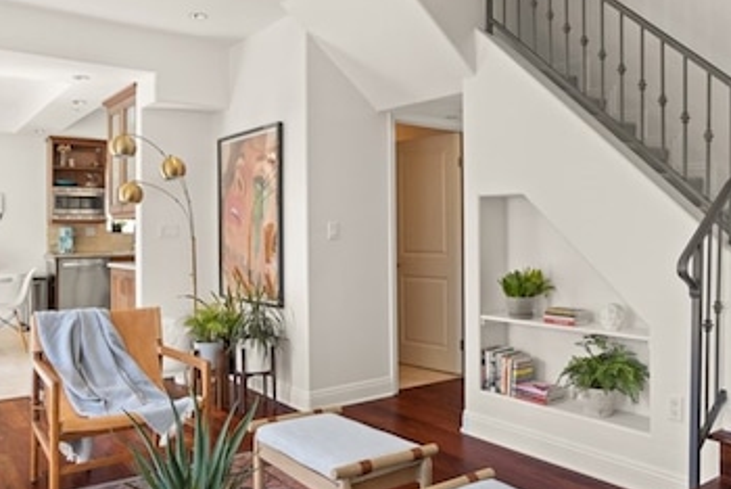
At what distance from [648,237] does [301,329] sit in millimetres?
2510

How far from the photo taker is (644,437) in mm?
3147

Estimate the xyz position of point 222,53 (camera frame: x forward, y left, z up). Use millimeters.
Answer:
(5668, 1192, 1612)

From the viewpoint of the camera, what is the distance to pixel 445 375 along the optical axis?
568 cm

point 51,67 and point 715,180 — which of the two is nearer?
point 715,180

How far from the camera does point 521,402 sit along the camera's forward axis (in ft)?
12.5

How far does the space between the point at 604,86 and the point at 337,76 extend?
6.13 ft

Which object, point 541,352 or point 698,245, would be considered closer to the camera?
point 698,245

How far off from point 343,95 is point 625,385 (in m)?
2.78

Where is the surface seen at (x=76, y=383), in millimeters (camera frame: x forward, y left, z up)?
(3435, 1448, -701)

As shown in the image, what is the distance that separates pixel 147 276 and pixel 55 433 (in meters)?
2.75

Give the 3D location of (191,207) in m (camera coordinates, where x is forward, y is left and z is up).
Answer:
(5.77, 1.48, 0.31)

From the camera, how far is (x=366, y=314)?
16.2ft

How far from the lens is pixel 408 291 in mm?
6172

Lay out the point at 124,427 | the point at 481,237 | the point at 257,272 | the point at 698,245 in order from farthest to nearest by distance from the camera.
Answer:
the point at 257,272 > the point at 481,237 > the point at 124,427 > the point at 698,245

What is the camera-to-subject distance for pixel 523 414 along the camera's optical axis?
149 inches

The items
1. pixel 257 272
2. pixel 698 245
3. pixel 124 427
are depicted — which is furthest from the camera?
pixel 257 272

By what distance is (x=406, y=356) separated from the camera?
20.4ft

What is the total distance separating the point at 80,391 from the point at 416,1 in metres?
2.77

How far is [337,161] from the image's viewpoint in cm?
479

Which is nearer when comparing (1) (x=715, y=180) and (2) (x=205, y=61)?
(1) (x=715, y=180)

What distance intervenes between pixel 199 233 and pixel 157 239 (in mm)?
364

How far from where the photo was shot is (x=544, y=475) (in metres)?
3.38
